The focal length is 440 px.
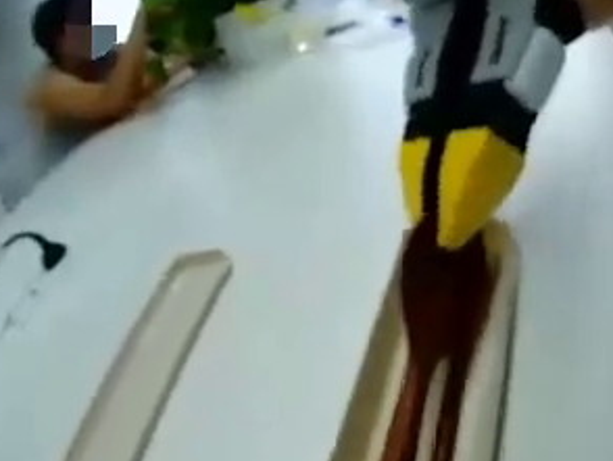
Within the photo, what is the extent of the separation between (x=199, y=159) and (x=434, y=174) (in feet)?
1.198

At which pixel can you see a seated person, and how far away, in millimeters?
[88,53], 1134 millimeters

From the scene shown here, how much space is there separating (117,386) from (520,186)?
0.883 feet

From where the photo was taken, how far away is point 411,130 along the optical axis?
0.189 meters

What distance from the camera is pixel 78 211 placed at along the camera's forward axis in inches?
21.83

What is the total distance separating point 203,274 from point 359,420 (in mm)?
166

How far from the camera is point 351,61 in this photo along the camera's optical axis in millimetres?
617

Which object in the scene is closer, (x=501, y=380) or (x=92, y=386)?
(x=501, y=380)

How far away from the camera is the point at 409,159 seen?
184 mm

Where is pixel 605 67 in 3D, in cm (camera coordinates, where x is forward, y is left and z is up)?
(35.9, -29.9, 18.9)

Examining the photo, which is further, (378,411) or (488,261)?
(488,261)

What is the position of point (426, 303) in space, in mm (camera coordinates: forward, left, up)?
(165, -47, -28)

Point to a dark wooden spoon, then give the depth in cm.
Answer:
(411,372), 15.6 cm

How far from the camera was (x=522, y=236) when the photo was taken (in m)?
0.206

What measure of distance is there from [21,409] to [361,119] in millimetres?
381

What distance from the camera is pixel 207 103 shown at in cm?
73.1

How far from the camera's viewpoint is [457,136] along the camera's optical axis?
0.521 ft

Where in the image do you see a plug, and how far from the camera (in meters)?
(53,253), 0.429 meters

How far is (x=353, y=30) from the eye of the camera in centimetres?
85.7

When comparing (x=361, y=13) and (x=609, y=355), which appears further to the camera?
(x=361, y=13)
